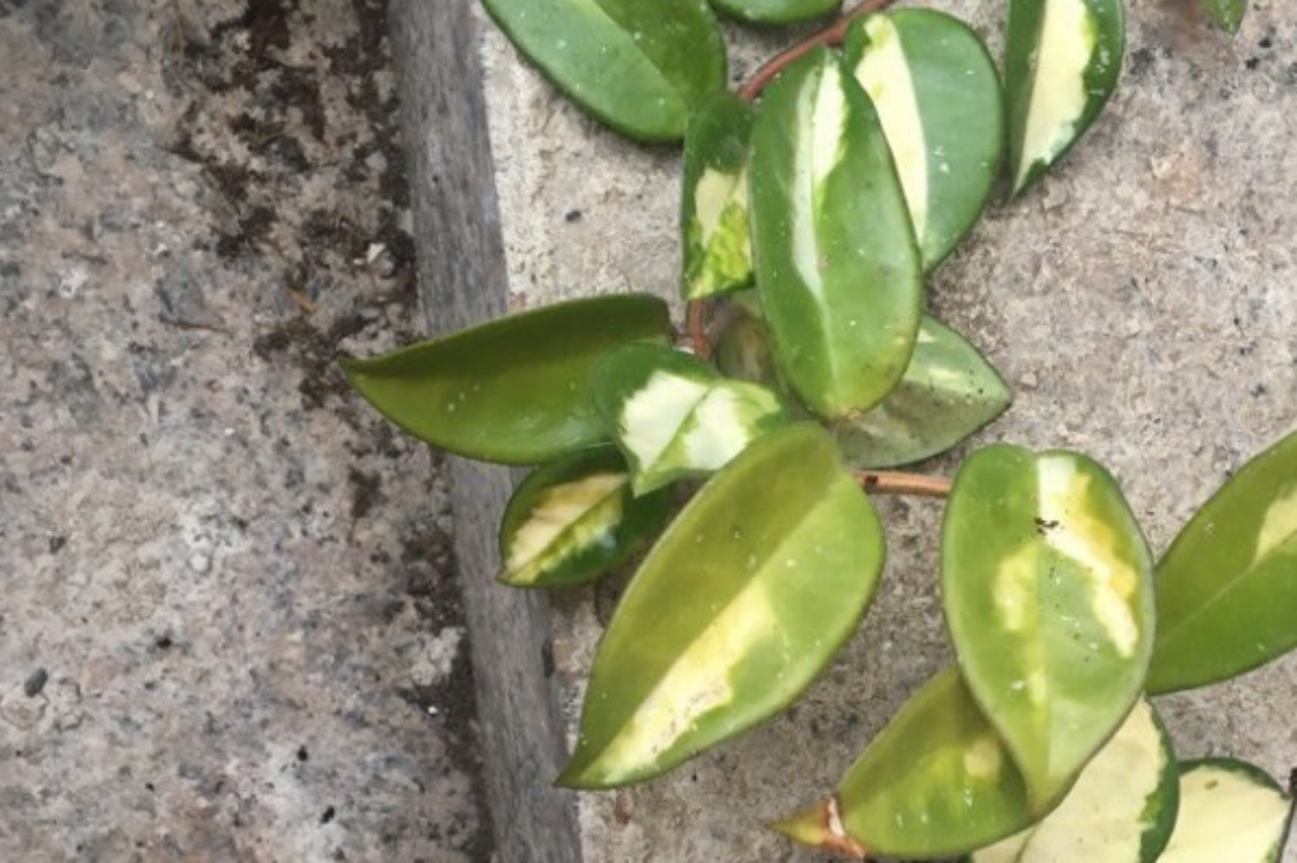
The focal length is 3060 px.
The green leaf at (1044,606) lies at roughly 60cm from the camera.
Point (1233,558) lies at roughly 63cm from the camera.
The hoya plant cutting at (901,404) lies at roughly 65cm from the camera.
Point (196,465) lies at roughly 78cm from the camera.
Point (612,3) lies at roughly 66cm from the camera.
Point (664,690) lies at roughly 60cm from the camera.
